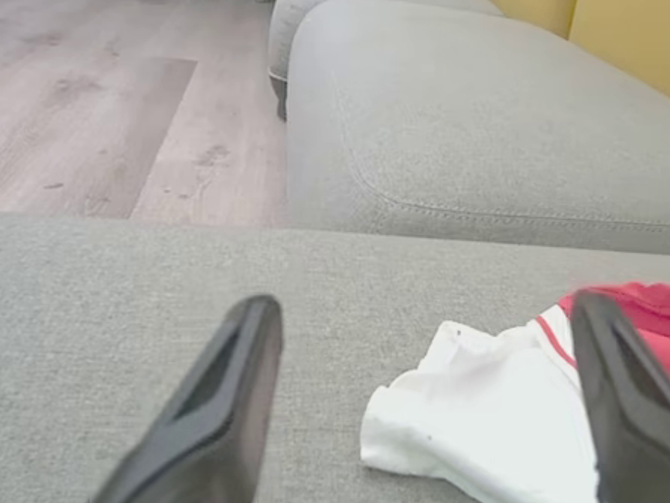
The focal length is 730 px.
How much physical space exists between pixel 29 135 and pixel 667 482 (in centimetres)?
168.0

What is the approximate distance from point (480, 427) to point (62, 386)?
0.520 feet

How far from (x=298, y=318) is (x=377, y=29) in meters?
0.916

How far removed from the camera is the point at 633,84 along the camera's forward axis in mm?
1052

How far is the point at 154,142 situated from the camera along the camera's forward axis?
1.631 metres

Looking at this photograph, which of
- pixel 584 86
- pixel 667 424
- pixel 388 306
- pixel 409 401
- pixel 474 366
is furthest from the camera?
pixel 584 86

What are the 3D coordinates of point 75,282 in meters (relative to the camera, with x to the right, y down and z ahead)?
(-0.123, 0.015, 0.366)

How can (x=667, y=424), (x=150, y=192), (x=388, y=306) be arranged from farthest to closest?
(x=150, y=192), (x=388, y=306), (x=667, y=424)

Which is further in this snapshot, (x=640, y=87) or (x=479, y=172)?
(x=640, y=87)

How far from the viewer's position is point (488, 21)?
1.375m

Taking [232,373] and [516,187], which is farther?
[516,187]

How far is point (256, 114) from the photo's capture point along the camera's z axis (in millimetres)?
1921

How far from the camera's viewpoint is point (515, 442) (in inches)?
9.96

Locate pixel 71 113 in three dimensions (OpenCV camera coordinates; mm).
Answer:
(-594, -315, 1750)

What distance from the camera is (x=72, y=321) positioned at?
334 mm

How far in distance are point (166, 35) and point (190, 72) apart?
48.9 centimetres

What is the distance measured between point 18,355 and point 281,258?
0.468ft

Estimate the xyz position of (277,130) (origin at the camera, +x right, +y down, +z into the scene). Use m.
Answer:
(-0.132, -0.291, 1.801)

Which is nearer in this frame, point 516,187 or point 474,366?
point 474,366

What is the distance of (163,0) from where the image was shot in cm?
323.8

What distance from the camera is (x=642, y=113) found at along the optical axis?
857mm

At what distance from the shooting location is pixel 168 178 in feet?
4.797

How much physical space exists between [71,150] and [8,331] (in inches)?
51.28
